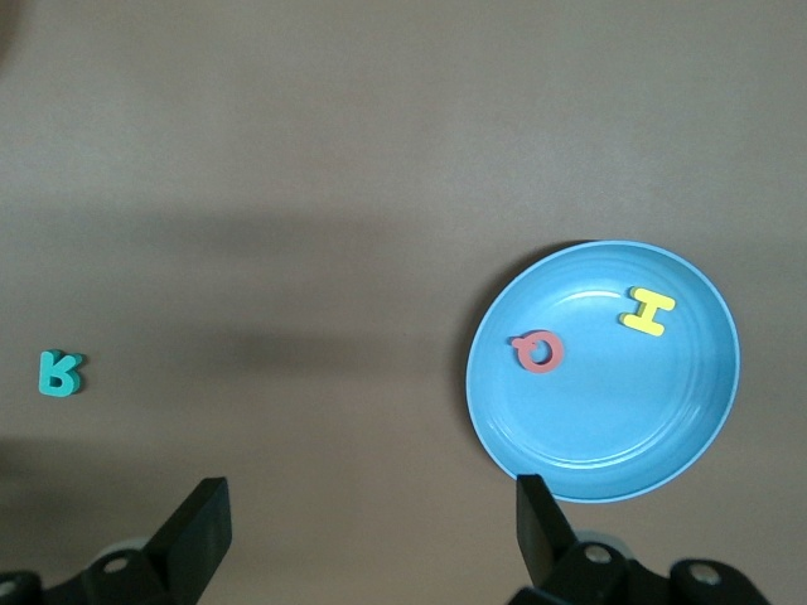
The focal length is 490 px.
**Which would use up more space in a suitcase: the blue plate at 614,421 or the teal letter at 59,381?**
The blue plate.

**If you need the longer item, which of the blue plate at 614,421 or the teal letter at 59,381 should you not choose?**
The teal letter.

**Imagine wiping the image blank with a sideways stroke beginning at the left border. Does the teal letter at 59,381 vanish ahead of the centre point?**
Yes.

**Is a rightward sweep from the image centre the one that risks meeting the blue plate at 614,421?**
Yes.

